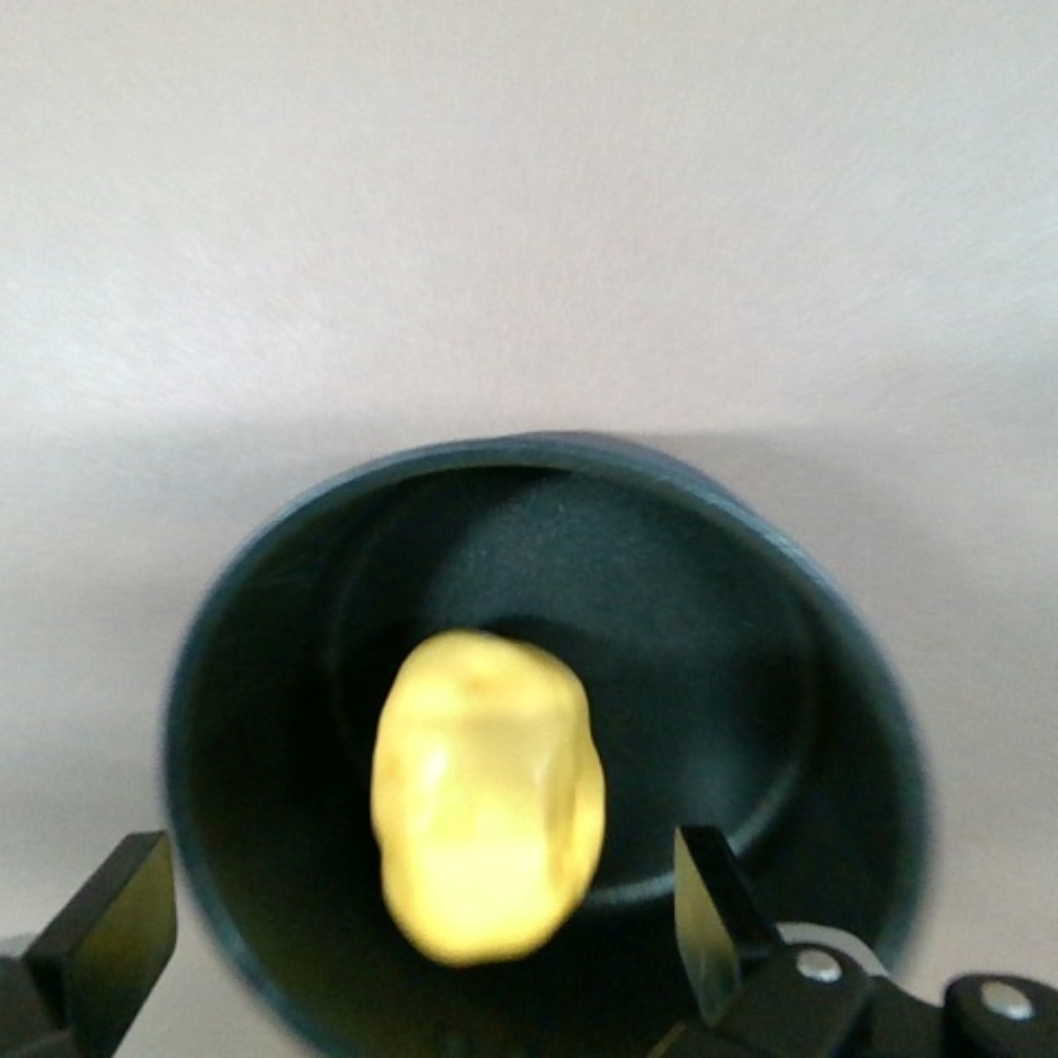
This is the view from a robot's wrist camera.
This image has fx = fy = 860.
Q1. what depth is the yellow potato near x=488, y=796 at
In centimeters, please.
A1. 22.8 centimeters.

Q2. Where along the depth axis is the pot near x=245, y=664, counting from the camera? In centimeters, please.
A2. 22.2 centimeters.

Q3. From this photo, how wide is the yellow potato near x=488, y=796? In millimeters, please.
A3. 67 millimeters.

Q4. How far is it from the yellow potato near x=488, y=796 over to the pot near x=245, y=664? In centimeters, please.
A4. 7.3 centimeters.

